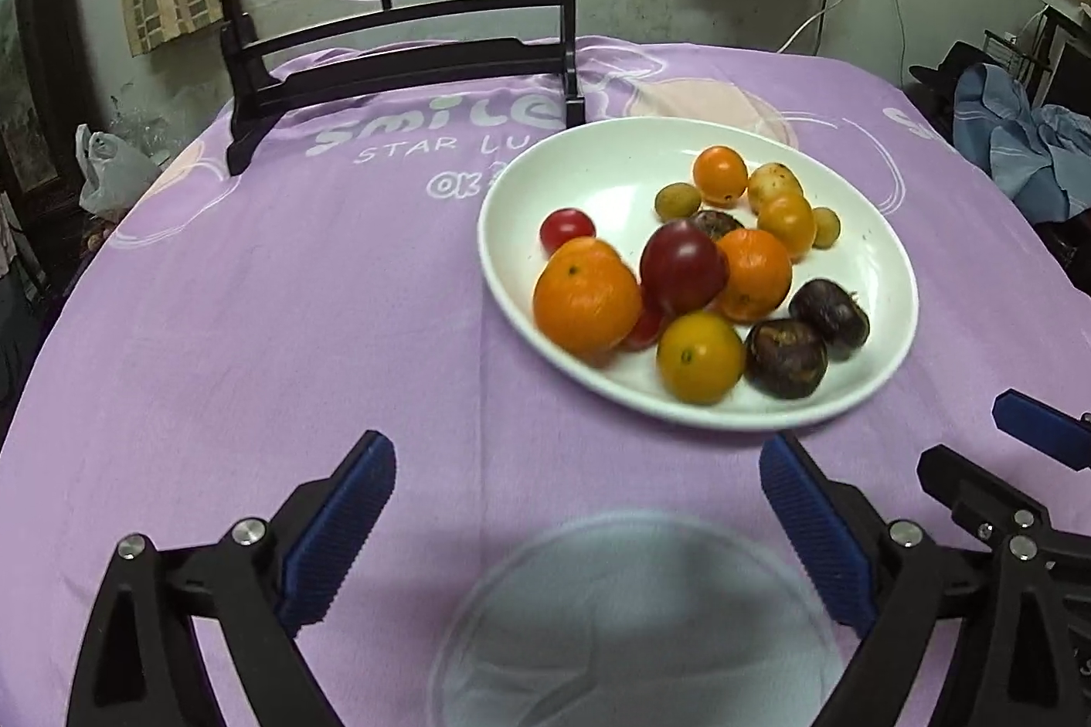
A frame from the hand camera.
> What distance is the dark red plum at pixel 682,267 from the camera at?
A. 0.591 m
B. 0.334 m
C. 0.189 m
C
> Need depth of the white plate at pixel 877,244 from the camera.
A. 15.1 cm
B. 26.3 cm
B
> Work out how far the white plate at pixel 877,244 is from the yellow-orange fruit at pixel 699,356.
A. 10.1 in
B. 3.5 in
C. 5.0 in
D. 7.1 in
D
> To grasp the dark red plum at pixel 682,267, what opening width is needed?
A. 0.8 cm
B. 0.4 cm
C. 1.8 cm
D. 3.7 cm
D
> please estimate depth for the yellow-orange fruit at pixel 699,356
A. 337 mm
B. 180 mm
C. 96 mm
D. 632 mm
B
